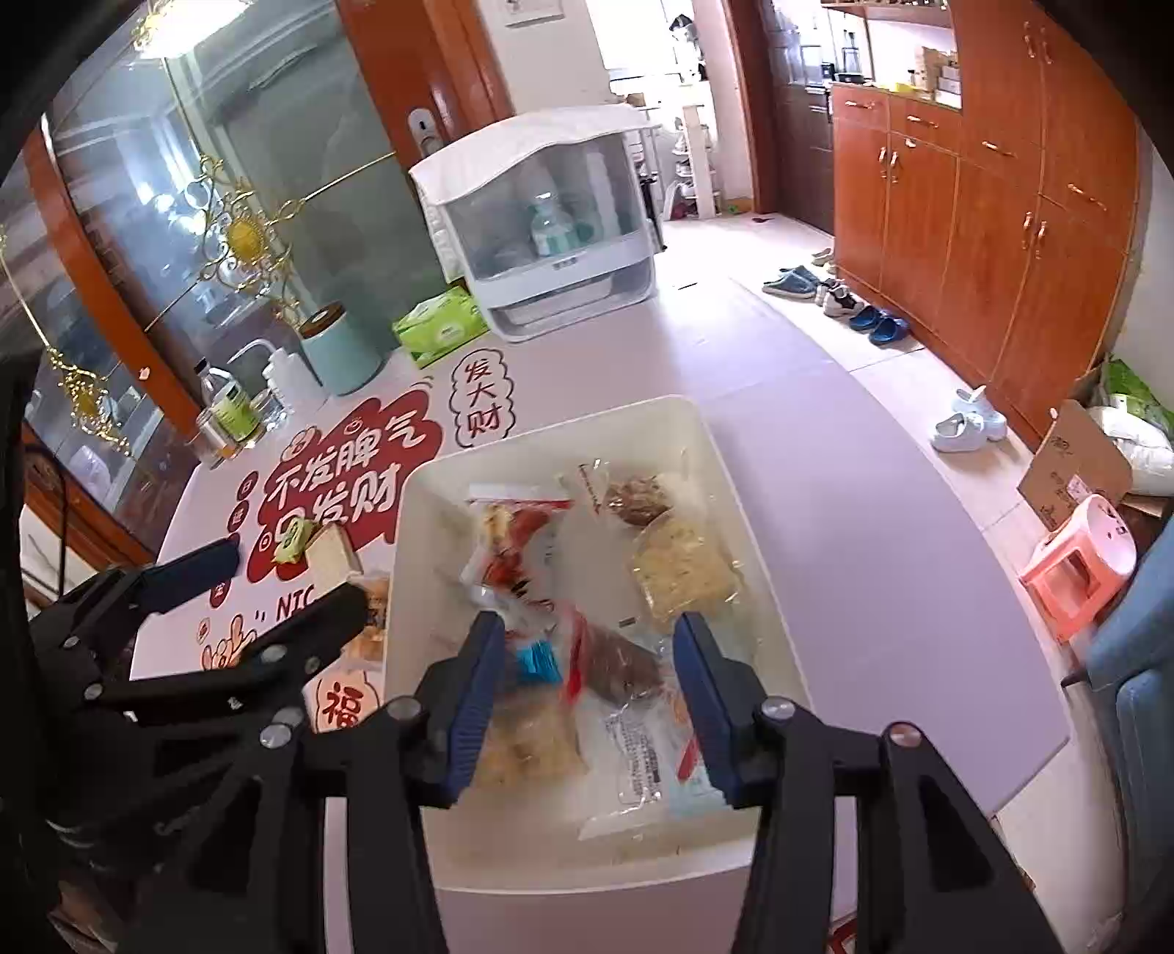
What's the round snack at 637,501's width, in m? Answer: 0.043 m wide.
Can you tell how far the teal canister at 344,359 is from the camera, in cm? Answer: That's 58.1 cm.
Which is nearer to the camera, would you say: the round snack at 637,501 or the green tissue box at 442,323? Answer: I'd say the round snack.
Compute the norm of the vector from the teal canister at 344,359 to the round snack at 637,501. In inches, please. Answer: Just about 20.6 in.
